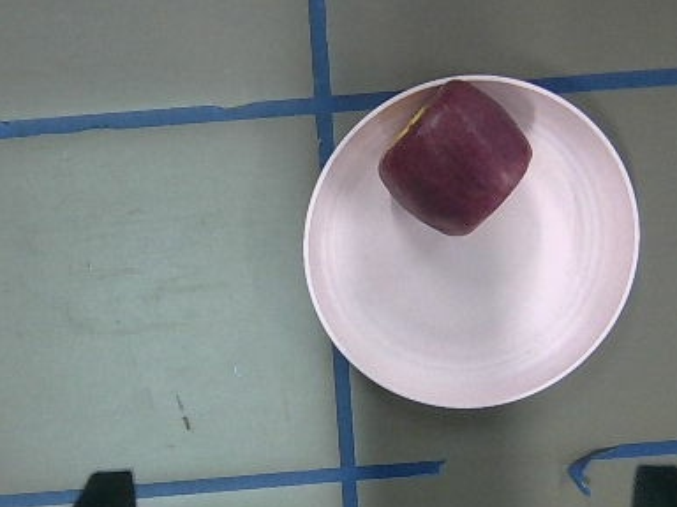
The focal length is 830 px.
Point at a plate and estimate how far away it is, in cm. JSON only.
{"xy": [475, 319], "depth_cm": 50.9}
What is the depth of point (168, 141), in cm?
48.7
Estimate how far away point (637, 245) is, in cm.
48.0
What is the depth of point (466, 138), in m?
0.417
